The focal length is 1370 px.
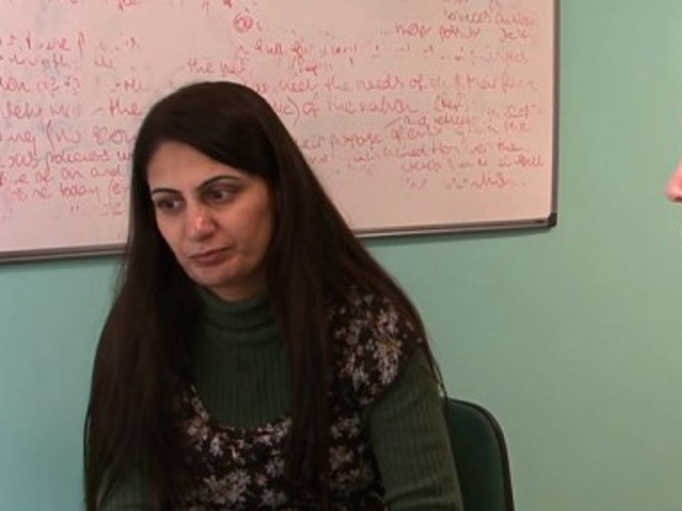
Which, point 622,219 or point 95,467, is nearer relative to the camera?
point 95,467

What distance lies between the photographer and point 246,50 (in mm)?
2414

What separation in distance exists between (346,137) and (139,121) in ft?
1.40

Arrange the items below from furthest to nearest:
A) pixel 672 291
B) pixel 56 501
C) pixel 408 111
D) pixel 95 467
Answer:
pixel 672 291, pixel 408 111, pixel 56 501, pixel 95 467

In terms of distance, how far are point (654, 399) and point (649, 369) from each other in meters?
0.08

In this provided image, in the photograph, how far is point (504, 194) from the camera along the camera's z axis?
281cm

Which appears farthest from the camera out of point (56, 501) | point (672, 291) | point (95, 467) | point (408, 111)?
point (672, 291)

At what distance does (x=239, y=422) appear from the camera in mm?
1878

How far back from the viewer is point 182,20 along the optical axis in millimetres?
2332

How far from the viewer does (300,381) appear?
72.2 inches

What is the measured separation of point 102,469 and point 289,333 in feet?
1.04

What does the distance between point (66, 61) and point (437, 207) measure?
2.67ft

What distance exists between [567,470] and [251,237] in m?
1.34

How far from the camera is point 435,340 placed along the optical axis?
273 cm

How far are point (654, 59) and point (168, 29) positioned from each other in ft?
4.11

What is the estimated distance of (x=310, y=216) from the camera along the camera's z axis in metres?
1.93

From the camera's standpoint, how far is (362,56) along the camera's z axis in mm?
2573

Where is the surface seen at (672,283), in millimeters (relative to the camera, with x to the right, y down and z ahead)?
(780, 66, 3169)

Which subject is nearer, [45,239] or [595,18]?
[45,239]

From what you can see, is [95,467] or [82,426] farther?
[82,426]

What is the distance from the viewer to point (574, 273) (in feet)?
9.74

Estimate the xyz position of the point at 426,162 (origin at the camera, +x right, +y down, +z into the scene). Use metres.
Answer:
(0.17, -0.18, 2.68)

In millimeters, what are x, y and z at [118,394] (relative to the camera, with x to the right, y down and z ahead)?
(-298, 189, 1882)
